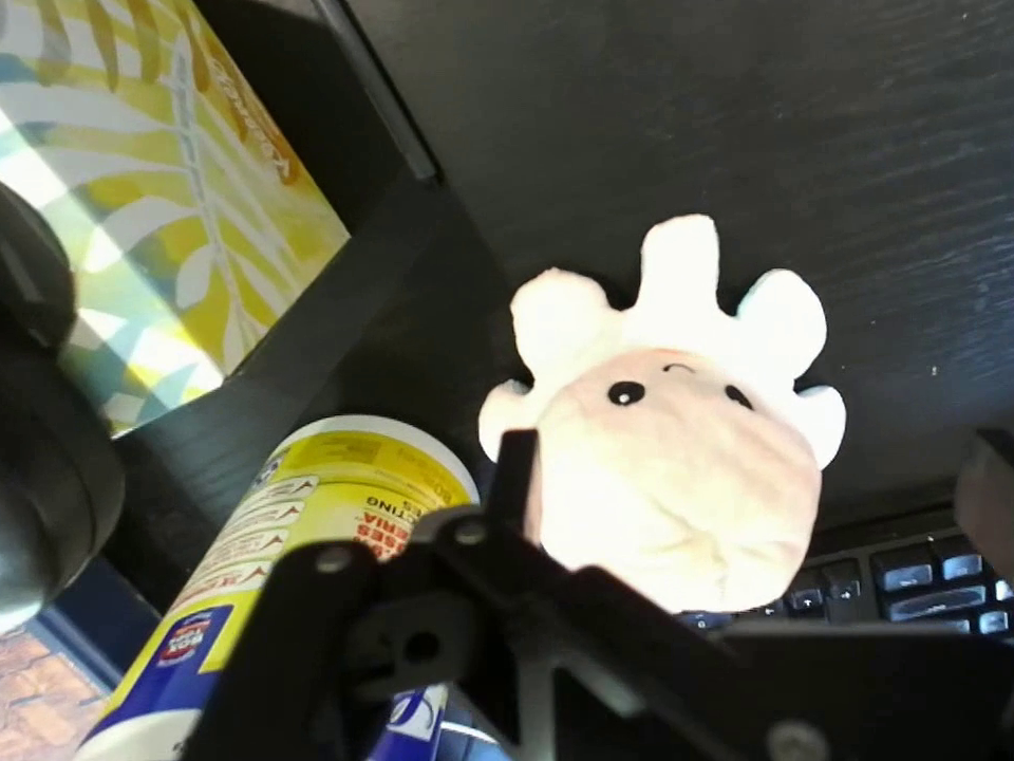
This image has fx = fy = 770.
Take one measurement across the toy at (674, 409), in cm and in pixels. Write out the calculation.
Real span ≈ 14.1 cm
Endpoints: (523, 362), (832, 459)
Span in the image = √((832 − 523)² + (459 − 362)²) = 324 px
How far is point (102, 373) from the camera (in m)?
0.195
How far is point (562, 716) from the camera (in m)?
0.100
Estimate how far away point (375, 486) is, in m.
0.315
